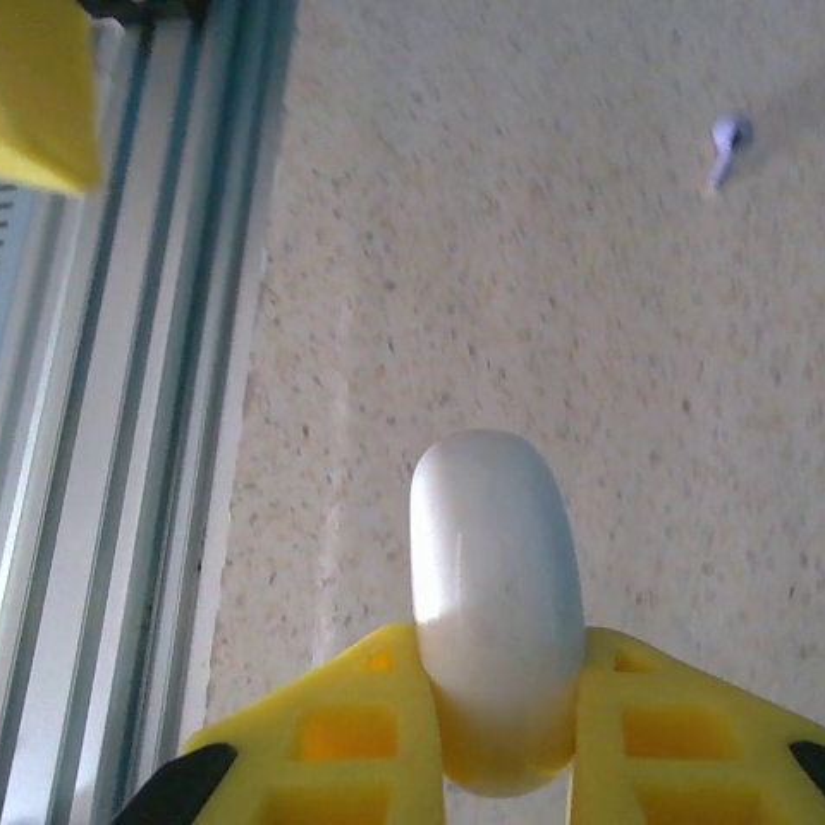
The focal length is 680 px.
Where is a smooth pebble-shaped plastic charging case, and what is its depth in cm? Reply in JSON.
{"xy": [494, 568], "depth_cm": 7.9}
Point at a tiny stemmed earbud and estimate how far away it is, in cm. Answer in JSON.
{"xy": [726, 146], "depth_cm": 27.9}
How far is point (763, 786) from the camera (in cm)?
5.6
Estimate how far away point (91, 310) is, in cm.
32.2
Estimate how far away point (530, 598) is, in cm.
7.7
